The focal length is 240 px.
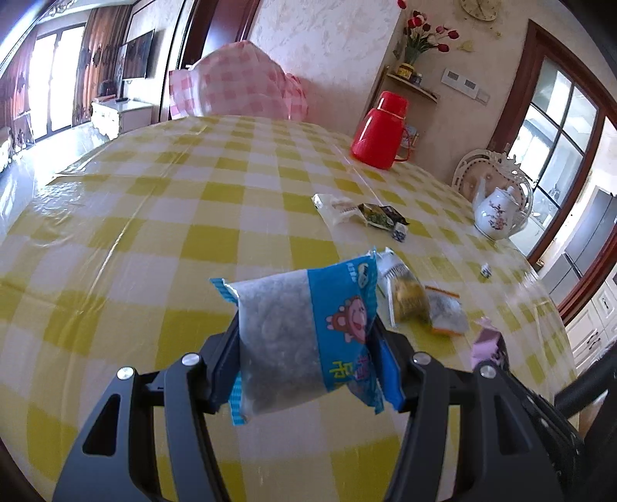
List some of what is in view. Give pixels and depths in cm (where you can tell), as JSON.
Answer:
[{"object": "red thermos jug", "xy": [380, 135], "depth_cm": 59.3}, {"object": "silver-and-yellow packet", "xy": [405, 294], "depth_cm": 22.1}, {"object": "yellow-checked tabletop", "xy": [154, 216], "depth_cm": 23.1}, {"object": "blue-and-clear snack packet", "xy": [305, 332]}, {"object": "white wrapper", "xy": [336, 205], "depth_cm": 33.5}, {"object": "dark green packet", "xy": [380, 216], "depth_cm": 34.6}]

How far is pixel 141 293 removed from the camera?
0.16 meters

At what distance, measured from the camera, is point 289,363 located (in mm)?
86

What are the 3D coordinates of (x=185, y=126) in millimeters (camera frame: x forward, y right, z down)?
(512, -330, -343)

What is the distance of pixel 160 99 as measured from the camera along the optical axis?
1.91 metres

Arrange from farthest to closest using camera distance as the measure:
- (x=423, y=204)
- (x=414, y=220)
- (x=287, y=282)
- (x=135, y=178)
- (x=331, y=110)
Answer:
(x=331, y=110), (x=423, y=204), (x=414, y=220), (x=135, y=178), (x=287, y=282)

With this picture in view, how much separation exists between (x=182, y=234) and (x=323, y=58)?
1362 mm

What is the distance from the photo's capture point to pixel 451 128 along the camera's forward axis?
111.6cm

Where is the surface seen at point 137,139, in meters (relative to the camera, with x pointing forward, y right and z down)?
(0.389, -0.386, -0.260)

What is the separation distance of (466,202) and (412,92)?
2.736 ft

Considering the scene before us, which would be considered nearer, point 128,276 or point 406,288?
point 128,276

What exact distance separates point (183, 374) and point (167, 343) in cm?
10.1

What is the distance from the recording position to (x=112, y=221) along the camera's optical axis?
203mm

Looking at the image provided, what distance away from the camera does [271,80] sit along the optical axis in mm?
1003

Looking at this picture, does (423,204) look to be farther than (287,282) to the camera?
Yes

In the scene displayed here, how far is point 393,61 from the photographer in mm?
918

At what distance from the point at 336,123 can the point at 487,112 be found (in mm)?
977

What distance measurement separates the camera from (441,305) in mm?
229
